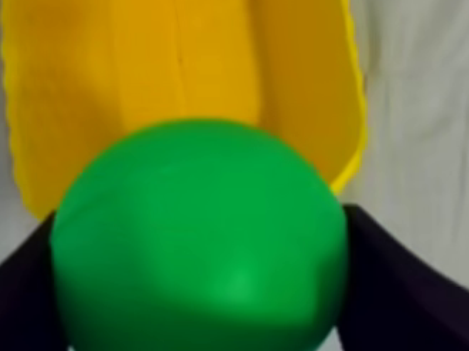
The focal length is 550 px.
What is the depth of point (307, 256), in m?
0.106
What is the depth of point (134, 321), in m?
0.100
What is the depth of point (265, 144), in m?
0.115
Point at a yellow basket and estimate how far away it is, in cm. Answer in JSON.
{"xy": [174, 13], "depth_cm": 39.4}
